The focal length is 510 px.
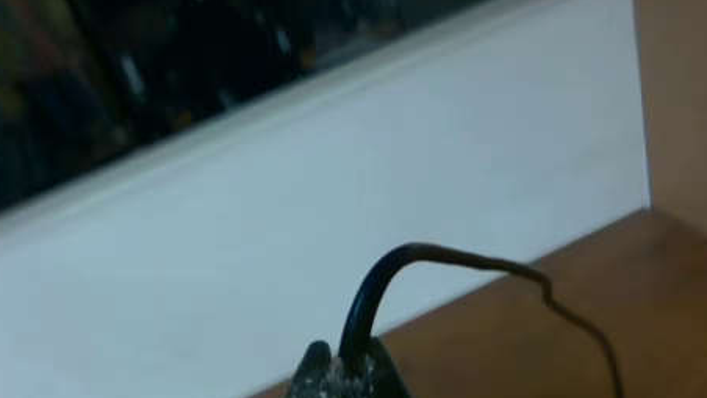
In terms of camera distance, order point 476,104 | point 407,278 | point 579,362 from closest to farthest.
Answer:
point 579,362
point 476,104
point 407,278

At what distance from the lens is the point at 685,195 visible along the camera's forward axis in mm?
728

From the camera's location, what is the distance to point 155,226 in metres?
0.622

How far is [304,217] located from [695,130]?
0.518 meters

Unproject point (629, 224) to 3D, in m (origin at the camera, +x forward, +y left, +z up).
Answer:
(0.793, -0.426, -0.040)

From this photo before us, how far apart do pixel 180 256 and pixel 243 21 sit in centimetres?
30.2

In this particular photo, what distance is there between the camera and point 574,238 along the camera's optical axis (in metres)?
0.801

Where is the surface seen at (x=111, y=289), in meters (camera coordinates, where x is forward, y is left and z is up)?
(0.632, 0.308, -0.115)

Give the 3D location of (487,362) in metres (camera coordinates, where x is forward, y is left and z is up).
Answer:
(0.653, -0.172, -0.210)

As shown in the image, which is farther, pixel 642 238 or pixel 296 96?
pixel 642 238

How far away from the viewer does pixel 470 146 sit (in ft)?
2.285

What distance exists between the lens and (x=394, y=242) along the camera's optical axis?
2.354 ft

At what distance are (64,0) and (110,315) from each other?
382 mm

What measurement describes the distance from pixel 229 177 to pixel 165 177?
76 millimetres

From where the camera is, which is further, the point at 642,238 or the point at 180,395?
the point at 642,238

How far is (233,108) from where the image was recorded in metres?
0.630

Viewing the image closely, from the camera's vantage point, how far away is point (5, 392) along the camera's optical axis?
63.8 cm

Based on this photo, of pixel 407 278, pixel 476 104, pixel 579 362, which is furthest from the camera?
pixel 407 278

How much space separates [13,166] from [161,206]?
0.175m

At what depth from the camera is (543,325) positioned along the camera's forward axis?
678 mm

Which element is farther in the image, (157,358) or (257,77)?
(157,358)

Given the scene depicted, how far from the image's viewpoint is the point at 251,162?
0.627 meters

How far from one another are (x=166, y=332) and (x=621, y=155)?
2.301ft
